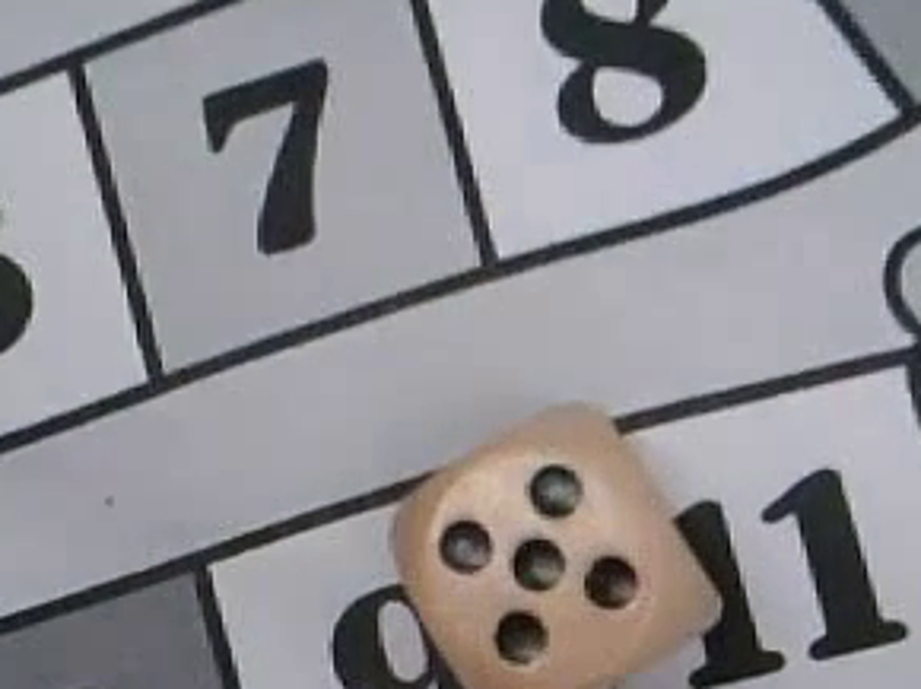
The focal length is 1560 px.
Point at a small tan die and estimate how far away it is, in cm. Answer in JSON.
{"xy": [547, 566], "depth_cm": 16.8}
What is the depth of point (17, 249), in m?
0.21
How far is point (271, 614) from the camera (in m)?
0.20
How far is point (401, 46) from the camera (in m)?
0.20
